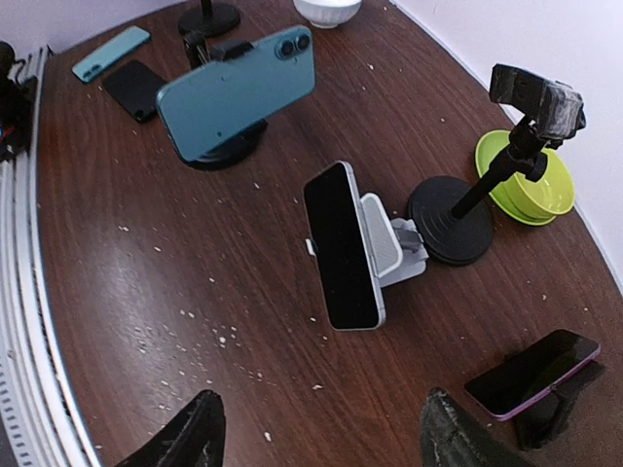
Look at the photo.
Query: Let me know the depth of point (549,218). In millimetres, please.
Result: 359 mm, roughly.
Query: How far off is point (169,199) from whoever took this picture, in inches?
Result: The camera is 13.9 in from point (169,199).
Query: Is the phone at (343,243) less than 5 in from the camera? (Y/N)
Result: N
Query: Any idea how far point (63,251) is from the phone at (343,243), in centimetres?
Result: It's about 32.7 cm.
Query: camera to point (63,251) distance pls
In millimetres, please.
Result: Depth: 315 mm.
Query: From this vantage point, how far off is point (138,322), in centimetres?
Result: I'd estimate 29.7 cm.
